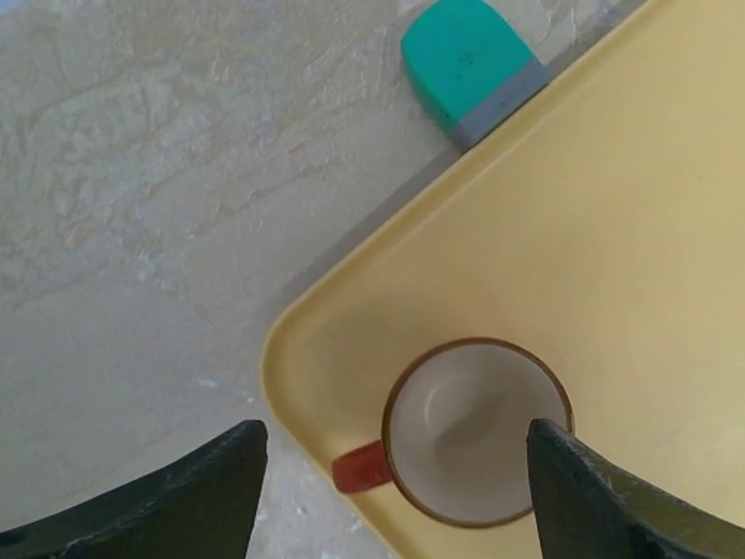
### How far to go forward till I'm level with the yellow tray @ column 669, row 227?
About 11.9 cm.

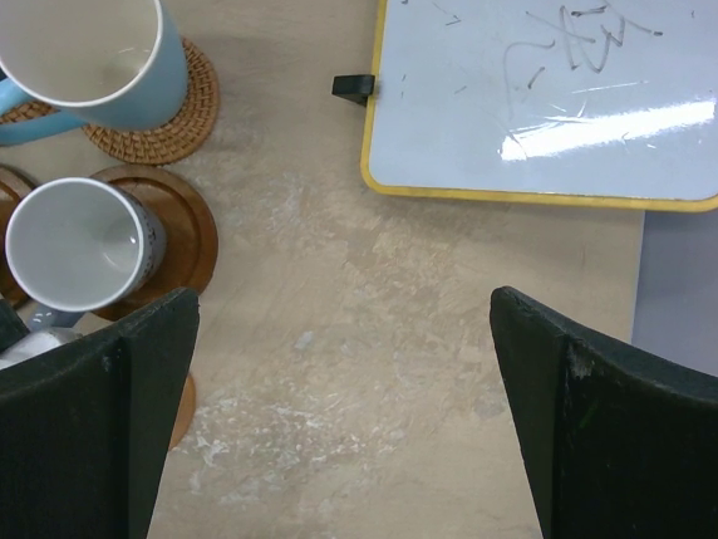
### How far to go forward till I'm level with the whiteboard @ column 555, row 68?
About 17.3 cm.

